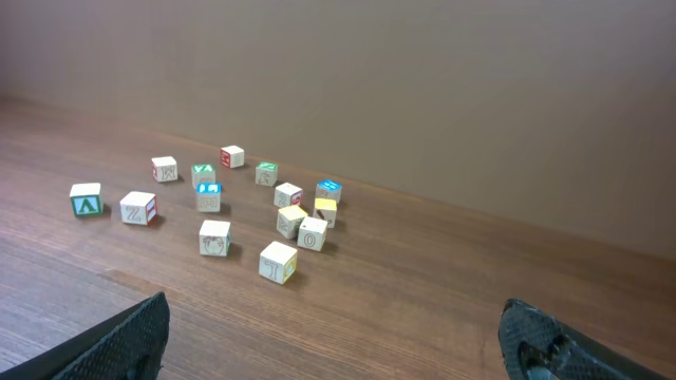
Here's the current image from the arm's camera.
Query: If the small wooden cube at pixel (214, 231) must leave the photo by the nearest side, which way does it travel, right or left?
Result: left
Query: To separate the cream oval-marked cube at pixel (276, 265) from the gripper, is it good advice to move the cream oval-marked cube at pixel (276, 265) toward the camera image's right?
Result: no
